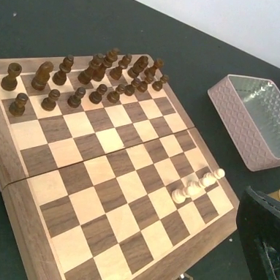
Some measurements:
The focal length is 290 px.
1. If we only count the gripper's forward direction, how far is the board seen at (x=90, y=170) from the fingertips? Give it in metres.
Roughly 0.173m.
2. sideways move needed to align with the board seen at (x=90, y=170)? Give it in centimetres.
Just about 1.9cm left.
